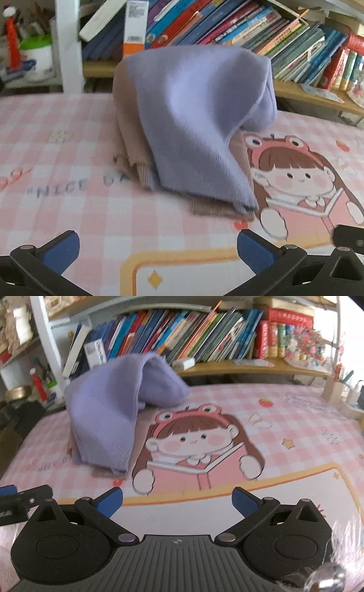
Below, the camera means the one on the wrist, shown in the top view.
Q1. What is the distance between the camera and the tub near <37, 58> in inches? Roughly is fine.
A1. 18 in.

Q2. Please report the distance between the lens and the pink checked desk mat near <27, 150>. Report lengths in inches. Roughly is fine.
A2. 12 in.

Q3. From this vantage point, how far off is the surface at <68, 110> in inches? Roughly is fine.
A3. 16 in.

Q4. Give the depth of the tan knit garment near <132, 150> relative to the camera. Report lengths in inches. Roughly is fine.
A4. 11 in.

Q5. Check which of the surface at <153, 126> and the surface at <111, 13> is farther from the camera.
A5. The surface at <111, 13>.

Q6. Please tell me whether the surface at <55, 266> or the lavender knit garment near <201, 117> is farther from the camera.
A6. The lavender knit garment near <201, 117>.

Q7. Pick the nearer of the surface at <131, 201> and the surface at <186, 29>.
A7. The surface at <131, 201>.

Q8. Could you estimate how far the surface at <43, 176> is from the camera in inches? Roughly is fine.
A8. 11 in.

